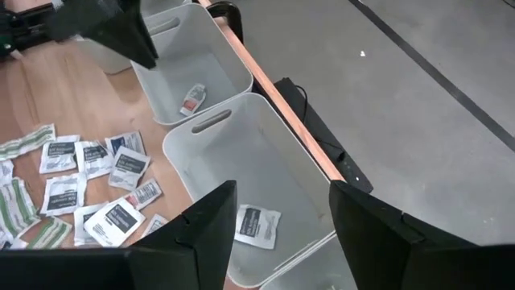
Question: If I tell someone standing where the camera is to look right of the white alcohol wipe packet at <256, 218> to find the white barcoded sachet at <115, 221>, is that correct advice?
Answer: no

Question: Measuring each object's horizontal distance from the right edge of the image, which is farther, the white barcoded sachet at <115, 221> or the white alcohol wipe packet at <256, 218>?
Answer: the white barcoded sachet

